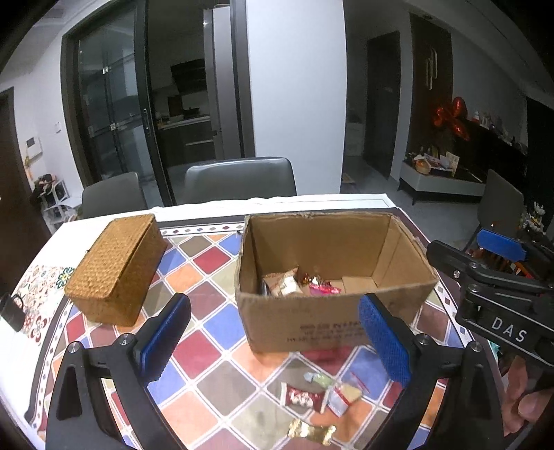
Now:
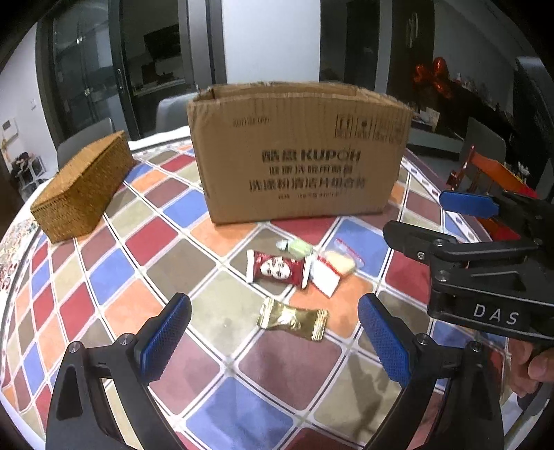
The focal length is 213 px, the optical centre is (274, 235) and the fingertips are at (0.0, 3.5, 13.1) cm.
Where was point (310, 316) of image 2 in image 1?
[323, 431]
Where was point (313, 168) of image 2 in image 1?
[340, 330]
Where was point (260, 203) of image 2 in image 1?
[294, 345]
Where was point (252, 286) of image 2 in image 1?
[285, 408]
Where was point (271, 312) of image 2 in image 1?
[297, 428]
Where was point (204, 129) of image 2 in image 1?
[252, 312]
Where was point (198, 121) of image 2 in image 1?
[246, 307]
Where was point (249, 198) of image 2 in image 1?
[285, 344]
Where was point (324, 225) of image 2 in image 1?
[343, 355]
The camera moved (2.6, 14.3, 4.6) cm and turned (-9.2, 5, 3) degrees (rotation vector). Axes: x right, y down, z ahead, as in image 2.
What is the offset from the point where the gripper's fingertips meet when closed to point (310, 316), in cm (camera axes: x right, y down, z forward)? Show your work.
In image 1: (323, 431)
Lens distortion: too large to triangulate
Depth ≈ 17.7 cm
Right of the camera ≈ 3.2 cm
Down from the camera ≈ 7.2 cm
Offset = (right, down, depth) − fingertips = (3.2, 7.2, 17.7) − (0.0, 3.5, 13.1) = (3.2, 3.7, 4.6) cm
Would closing now pinch that exact spot? no
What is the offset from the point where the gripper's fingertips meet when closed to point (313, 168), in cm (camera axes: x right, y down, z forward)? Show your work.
In image 1: (340, 330)
Lens distortion: too large to triangulate
Depth ≈ 21.1 cm
Right of the camera ≈ 4.0 cm
Down from the camera ≈ -7.0 cm
Offset = (right, down, depth) − fingertips = (4.0, -7.0, 21.1) − (0.0, 3.5, 13.1) = (4.0, -10.5, 8.0) cm
Would closing now pinch that exact spot? no
